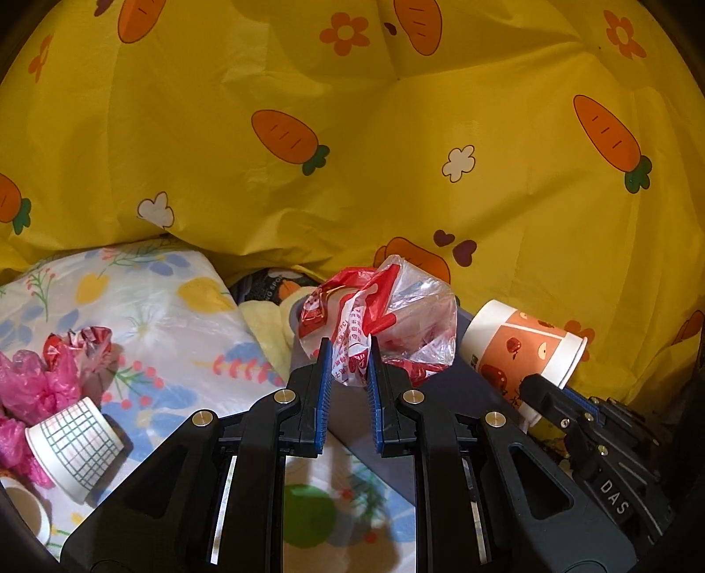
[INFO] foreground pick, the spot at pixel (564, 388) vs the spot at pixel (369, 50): the spot at pixel (564, 388)
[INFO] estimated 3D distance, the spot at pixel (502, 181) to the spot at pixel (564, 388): 33.6 centimetres
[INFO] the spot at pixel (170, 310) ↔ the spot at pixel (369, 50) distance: 50.2 centimetres
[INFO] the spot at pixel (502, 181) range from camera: 34.2 centimetres
